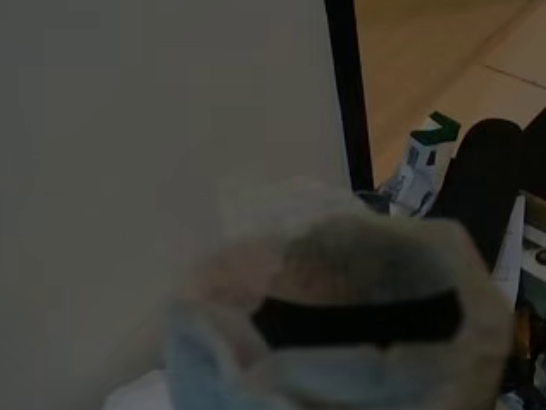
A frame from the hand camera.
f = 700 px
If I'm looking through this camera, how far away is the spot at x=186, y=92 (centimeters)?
Depth: 50.0 cm.
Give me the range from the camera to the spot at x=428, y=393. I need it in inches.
Roughly 3.4 in from the viewpoint.
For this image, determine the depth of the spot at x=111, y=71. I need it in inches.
The depth is 17.4 in.
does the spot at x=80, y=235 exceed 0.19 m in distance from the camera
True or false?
True
